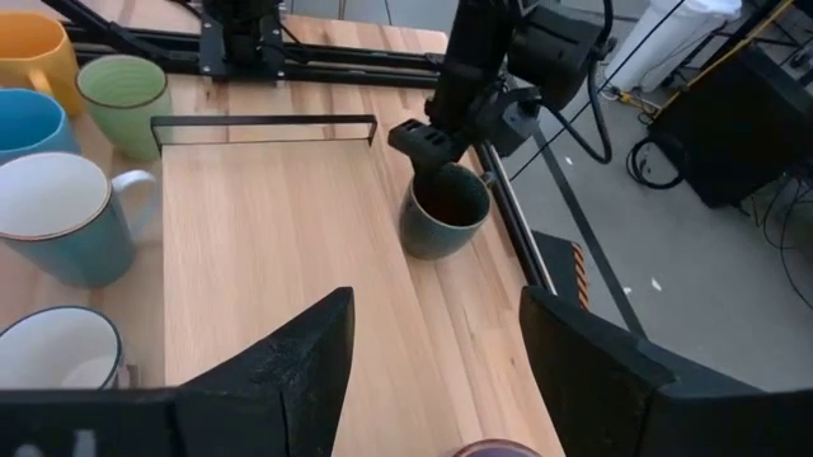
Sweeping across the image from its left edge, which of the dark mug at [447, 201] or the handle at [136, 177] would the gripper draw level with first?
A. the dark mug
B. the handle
B. the handle

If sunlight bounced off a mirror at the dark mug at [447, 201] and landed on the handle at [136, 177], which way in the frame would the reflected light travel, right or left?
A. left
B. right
A. left

